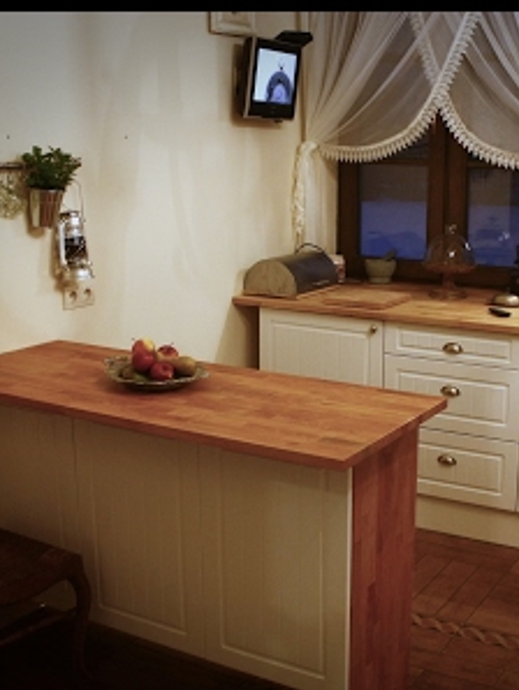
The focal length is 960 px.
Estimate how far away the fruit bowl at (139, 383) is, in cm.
263.5
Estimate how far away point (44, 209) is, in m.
2.971
